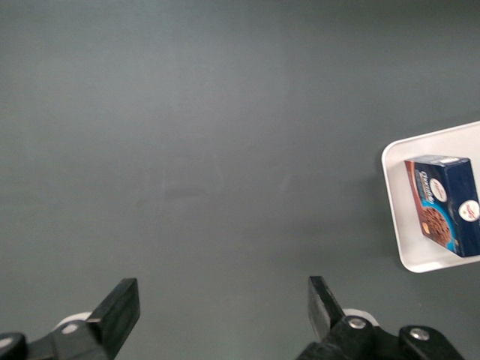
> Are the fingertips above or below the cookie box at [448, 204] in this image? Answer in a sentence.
In the image, the fingertips are below the cookie box at [448, 204].
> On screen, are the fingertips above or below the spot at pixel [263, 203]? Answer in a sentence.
In the photo, the fingertips are below the spot at pixel [263, 203].
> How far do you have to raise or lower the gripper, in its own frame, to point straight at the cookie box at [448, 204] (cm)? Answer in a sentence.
The gripper should go 2.7 centimetres down.
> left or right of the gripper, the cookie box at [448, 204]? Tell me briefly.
From what I can see, right.
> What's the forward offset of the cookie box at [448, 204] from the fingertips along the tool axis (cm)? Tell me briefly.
Around 28.5 centimetres to go.
